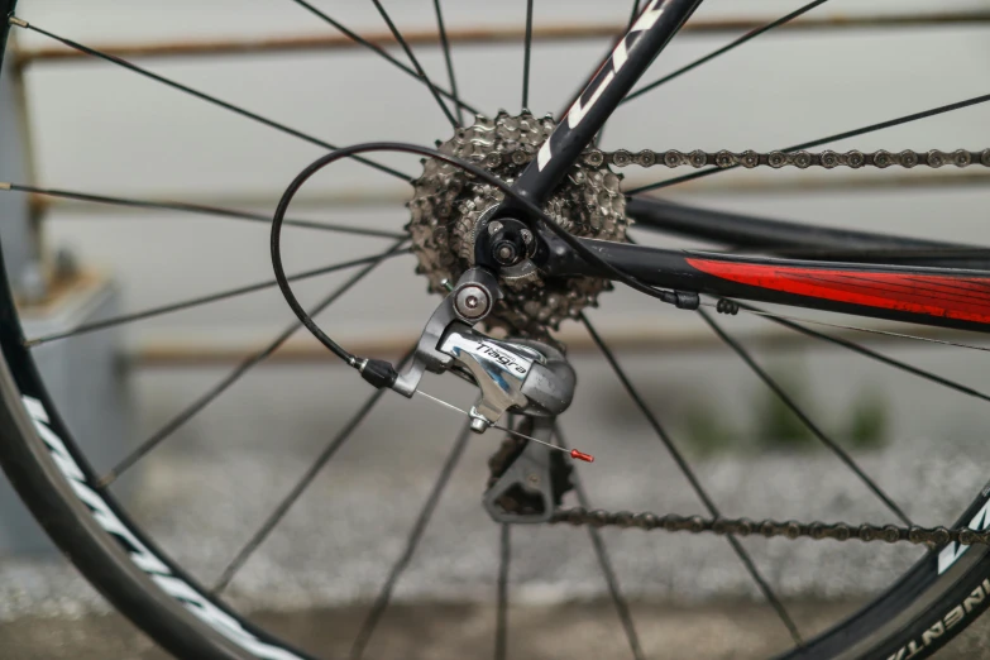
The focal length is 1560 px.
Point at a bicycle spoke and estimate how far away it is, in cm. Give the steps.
Location: (207, 99)
Opposite edges: (10, 19), (409, 178)
Apparent size = √((409 - 10)² + (178 - 19)²) = 430 px
Physical size ≈ 22.4 cm
Distance = focal length · physical size / apparent size = 1560 · 22.4 / 430 = 81.3 cm
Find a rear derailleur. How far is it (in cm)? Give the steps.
Location: (501, 395)
Opposite edges: (455, 286), (551, 513)
Apparent size = √((551 - 455)² + (513 - 286)²) = 246 px
Physical size ≈ 11.5 cm
Distance = focal length · physical size / apparent size = 1560 · 11.5 / 246 = 72.9 cm
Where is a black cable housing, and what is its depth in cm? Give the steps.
Location: (472, 168)
Opposite edges: (271, 240), (696, 297)
Apparent size = √((696 - 271)² + (297 - 240)²) = 429 px
Physical size ≈ 19.6 cm
Distance = focal length · physical size / apparent size = 1560 · 19.6 / 429 = 71.3 cm
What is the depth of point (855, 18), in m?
1.08
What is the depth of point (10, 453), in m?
0.77
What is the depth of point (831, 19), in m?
1.09
